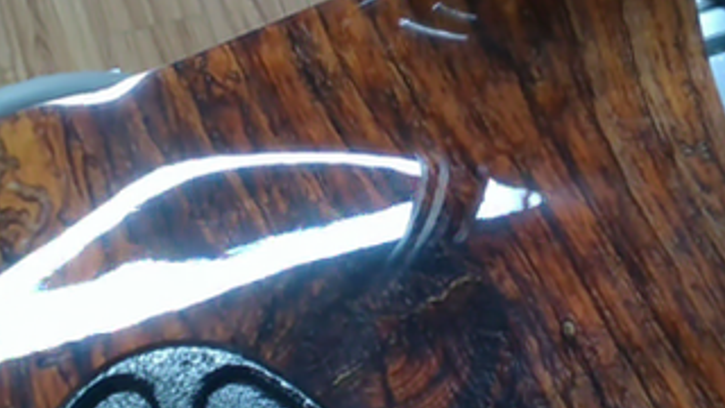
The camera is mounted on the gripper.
From where the camera stands, is the dark wooden table near [327, 241] or point [118, 41] closer?
the dark wooden table near [327, 241]

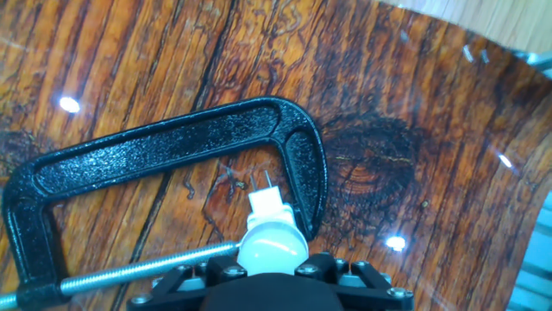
From where the camera stands, is point [114, 229] or the light bulb near [273, 244] closer?
the light bulb near [273, 244]

